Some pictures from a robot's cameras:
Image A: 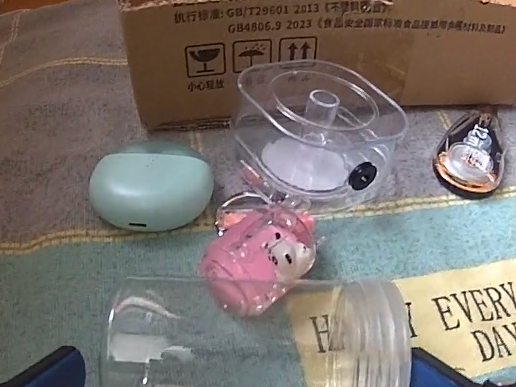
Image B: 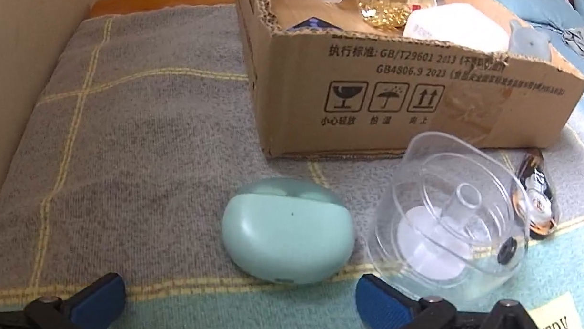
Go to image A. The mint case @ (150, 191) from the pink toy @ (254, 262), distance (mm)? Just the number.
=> 62
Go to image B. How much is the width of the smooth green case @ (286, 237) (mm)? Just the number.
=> 58
